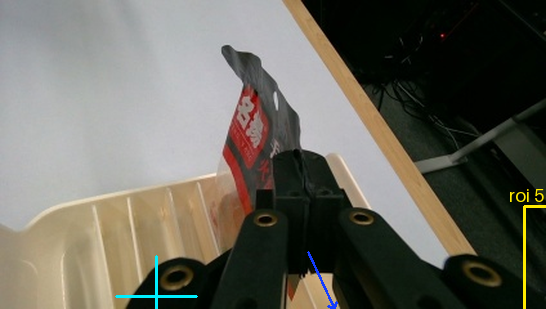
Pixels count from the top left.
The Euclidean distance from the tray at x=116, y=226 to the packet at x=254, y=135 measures 0.167 meters.
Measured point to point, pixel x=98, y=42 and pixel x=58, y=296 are 0.280 meters apart.
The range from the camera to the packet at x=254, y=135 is 0.134 meters.
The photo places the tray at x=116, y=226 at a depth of 0.229 meters.
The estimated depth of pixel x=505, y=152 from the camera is 1.375 meters.
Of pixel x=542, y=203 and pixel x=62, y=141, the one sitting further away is pixel x=542, y=203.
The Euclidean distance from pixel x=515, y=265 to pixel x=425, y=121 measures 0.869 meters.
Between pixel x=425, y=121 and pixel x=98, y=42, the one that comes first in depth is pixel x=98, y=42.
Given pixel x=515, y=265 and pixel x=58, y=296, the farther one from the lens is pixel x=515, y=265.
